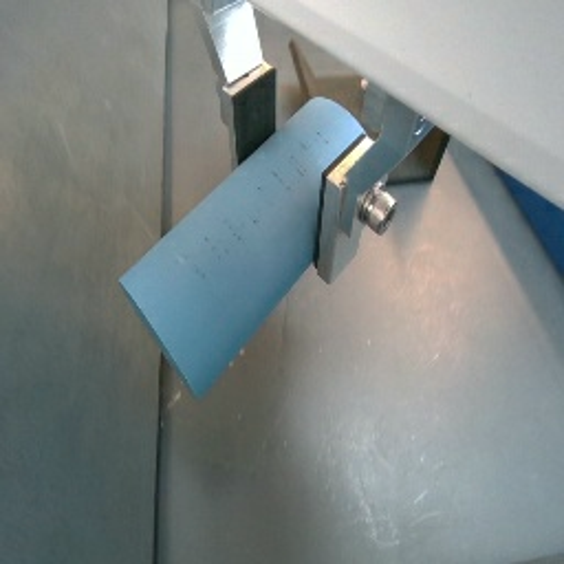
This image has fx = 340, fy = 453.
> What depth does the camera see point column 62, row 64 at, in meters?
Approx. 0.233 meters
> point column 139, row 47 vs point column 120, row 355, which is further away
Point column 139, row 47
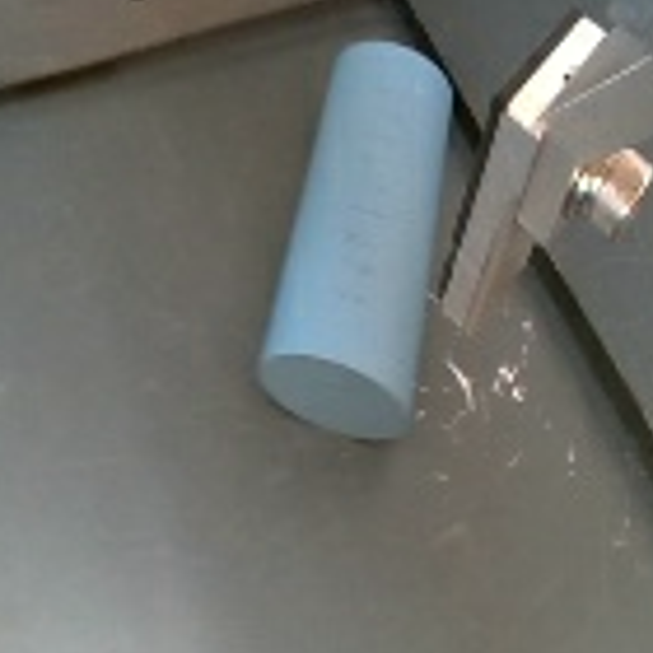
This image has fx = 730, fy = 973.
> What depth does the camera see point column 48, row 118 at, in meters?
Approx. 0.254 meters
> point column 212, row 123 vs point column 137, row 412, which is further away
Point column 212, row 123
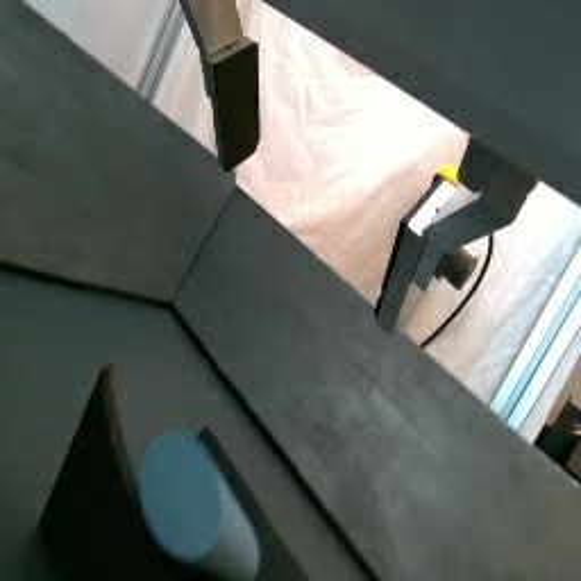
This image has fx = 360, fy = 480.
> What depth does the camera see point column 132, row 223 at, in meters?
Approx. 0.432 meters
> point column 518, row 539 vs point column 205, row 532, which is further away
Point column 518, row 539
